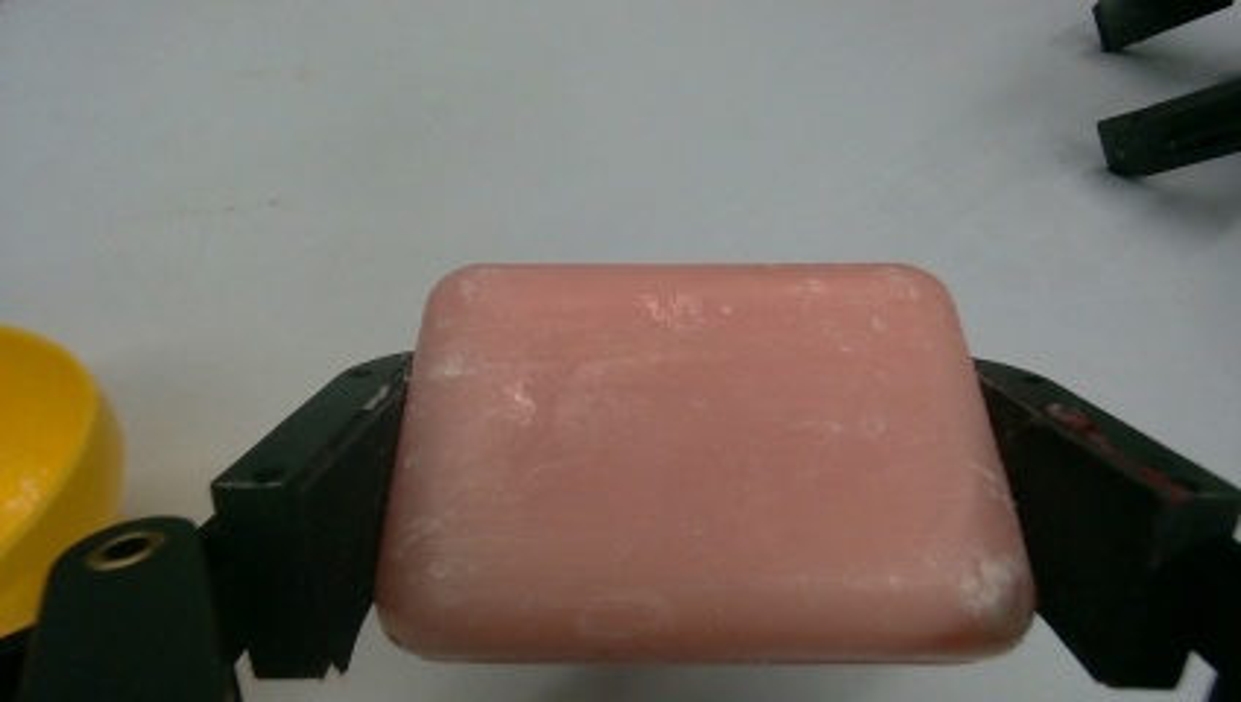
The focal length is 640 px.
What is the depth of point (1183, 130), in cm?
20.2
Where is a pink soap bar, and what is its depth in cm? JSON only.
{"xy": [700, 487], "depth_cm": 7.3}
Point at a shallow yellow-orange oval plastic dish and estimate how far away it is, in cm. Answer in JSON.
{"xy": [57, 419], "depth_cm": 12.2}
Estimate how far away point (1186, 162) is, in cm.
20.7
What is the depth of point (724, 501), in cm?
7.2
